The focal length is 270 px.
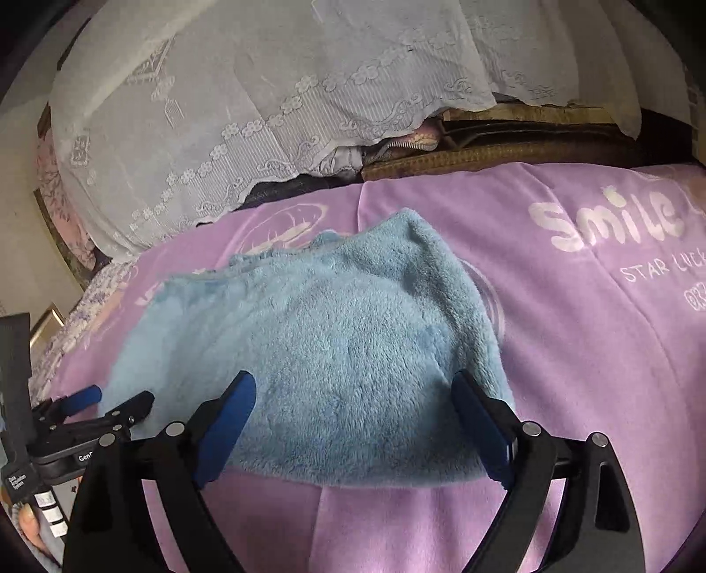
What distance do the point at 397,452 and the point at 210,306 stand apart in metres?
0.21

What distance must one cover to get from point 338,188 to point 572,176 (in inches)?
13.54

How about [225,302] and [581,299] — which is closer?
[581,299]

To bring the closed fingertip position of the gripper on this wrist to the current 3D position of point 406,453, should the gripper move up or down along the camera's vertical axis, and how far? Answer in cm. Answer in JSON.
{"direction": "down", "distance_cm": 2.7}

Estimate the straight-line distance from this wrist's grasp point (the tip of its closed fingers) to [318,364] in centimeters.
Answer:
2.3

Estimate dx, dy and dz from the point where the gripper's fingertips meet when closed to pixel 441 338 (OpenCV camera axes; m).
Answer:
(0.042, -0.018, 0.001)

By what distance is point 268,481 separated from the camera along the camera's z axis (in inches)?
4.47

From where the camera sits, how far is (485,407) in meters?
0.08

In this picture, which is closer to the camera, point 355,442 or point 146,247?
point 355,442

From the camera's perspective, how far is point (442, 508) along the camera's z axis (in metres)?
0.09

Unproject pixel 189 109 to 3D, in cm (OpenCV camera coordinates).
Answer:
(-40.9, -47.1, 44.7)

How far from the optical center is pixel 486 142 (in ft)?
1.38

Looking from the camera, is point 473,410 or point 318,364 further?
point 318,364

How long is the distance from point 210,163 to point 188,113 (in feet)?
0.52

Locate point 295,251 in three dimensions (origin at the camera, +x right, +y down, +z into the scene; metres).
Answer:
(-0.061, -0.049, 0.269)

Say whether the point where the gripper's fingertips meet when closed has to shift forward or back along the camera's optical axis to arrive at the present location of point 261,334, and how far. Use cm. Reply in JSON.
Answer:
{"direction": "forward", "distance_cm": 4.1}

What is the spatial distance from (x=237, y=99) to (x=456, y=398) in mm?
675

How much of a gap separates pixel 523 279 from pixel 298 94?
534mm

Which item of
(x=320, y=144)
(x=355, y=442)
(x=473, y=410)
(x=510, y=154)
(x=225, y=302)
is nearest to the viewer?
(x=473, y=410)

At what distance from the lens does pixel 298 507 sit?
100 millimetres

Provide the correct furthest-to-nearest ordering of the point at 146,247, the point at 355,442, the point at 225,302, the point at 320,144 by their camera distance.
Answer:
the point at 146,247 → the point at 320,144 → the point at 225,302 → the point at 355,442

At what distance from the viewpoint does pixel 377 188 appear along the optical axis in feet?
1.13

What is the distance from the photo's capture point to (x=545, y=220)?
0.671 ft

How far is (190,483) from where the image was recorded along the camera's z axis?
4.7cm

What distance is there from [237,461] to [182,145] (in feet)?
2.40

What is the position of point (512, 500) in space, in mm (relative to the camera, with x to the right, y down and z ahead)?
(37, 47, 42)

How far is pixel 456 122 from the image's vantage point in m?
0.41
